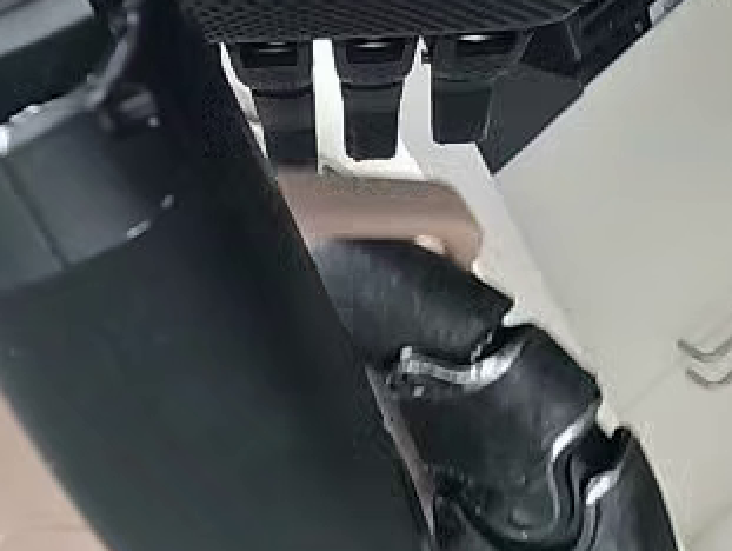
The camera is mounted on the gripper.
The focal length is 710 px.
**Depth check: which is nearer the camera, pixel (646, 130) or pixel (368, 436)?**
pixel (368, 436)

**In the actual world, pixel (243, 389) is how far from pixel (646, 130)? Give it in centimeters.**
roughly 56.3 centimeters

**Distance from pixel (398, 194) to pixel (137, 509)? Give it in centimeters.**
roughly 8.6 centimeters

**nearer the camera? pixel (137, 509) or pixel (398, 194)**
pixel (137, 509)

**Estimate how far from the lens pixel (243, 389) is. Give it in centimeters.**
roughly 7.1 centimeters

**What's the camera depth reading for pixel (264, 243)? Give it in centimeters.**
roughly 7.0 centimeters

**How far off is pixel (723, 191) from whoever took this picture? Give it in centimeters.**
roughly 67.3 centimeters

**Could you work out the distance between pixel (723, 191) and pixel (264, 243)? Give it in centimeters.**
roughly 68.9 centimeters

